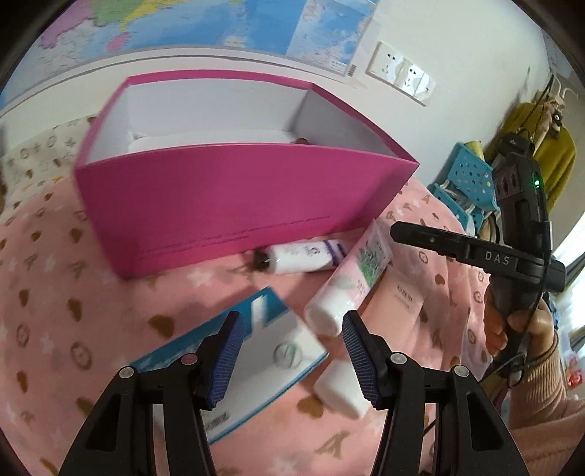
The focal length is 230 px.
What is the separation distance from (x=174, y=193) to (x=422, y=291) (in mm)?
257

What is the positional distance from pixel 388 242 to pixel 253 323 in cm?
20.1

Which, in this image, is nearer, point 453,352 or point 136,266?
point 136,266

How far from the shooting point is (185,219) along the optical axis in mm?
129

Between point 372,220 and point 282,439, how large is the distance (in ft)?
0.756

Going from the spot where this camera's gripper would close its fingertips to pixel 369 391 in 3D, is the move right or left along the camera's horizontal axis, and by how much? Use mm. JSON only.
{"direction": "right", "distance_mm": 28}

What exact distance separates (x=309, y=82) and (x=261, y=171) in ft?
0.943

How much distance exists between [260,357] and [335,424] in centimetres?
7.5

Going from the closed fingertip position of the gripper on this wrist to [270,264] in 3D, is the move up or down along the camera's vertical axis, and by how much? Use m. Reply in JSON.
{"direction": "up", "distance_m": 0.029}

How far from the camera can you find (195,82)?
0.216 metres

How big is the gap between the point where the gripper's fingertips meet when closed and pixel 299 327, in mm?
20

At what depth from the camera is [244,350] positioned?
0.124m

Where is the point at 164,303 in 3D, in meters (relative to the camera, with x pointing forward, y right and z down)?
(0.144, -0.094, 0.034)

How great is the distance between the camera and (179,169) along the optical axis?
0.098 m

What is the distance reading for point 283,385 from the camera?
0.119 m

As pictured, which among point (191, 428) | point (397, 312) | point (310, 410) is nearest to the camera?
point (191, 428)

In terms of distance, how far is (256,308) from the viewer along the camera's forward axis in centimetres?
14.6

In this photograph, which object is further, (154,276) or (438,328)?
(438,328)

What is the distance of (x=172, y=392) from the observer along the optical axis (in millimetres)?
55

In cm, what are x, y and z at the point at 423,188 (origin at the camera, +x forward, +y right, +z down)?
(42.6, 29.0, -15.4)

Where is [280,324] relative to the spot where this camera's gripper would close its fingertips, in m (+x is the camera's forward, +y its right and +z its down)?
(0.013, -0.008, 0.009)

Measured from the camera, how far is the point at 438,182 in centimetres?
77.7

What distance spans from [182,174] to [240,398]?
12.5 cm

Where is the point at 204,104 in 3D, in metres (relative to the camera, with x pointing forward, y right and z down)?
(0.253, -0.128, -0.220)

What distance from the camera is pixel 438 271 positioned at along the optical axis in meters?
0.267

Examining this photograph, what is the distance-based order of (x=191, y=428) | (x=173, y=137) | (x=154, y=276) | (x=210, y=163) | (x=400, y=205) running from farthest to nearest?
(x=400, y=205), (x=173, y=137), (x=154, y=276), (x=210, y=163), (x=191, y=428)
